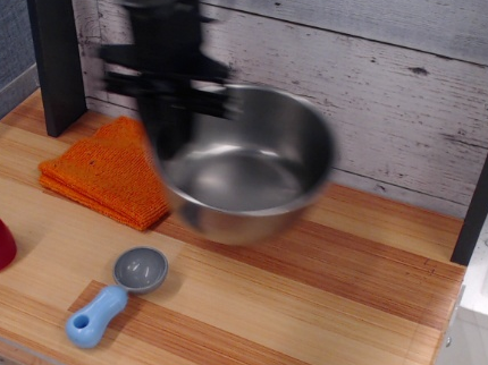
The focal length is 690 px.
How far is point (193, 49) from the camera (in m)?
0.440
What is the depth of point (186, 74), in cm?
42.4
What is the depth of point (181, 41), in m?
0.424
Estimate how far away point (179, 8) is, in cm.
41.3
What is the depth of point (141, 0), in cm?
39.9
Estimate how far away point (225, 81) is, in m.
0.415
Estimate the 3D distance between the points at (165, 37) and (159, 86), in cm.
4.5
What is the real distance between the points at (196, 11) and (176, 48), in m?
0.029
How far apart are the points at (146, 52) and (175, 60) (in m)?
0.018
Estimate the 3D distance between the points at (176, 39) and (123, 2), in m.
0.039
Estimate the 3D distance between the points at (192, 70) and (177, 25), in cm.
2.8
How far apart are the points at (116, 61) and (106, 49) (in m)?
0.017
